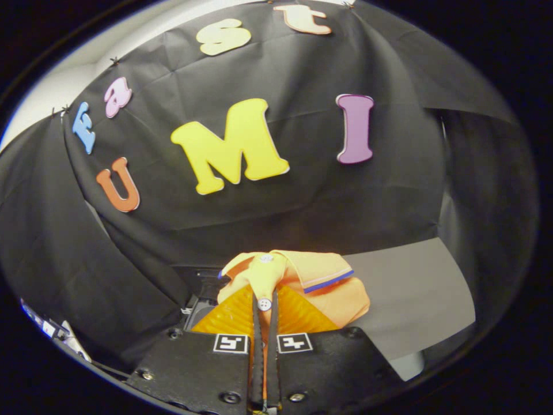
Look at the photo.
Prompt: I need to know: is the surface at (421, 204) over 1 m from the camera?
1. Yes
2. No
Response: 2.

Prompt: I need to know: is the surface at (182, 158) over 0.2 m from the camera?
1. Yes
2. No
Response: 1.

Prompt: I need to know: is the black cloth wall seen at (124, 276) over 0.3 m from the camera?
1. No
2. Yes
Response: 2.

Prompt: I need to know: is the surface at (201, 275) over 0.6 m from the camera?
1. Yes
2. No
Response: 2.

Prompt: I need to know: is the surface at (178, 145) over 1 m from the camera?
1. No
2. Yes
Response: 1.

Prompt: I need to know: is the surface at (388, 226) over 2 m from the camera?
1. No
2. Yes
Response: 1.

